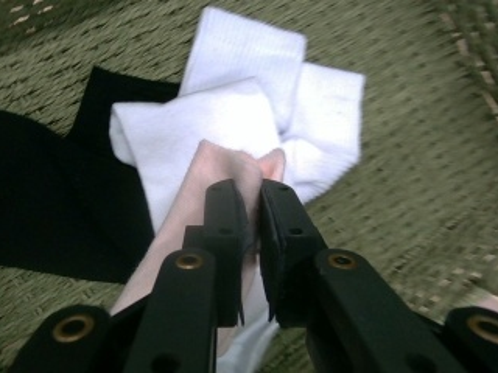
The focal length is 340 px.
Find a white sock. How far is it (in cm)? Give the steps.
Pixel: (243, 48)
Edge pixels: (190, 51), (294, 84)
Size in pixels = √((294 − 190)² + (84 − 51)²) = 109 px
True size ≈ 6.8 cm
Distance = focal length × true size / size in pixels = 340 × 6.8 / 109 = 21.2 cm
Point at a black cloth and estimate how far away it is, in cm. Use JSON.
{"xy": [36, 201], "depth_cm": 17.8}
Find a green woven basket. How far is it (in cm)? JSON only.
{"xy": [436, 207], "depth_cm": 24.2}
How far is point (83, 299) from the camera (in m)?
0.189
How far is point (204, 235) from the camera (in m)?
0.080
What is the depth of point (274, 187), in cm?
11.0
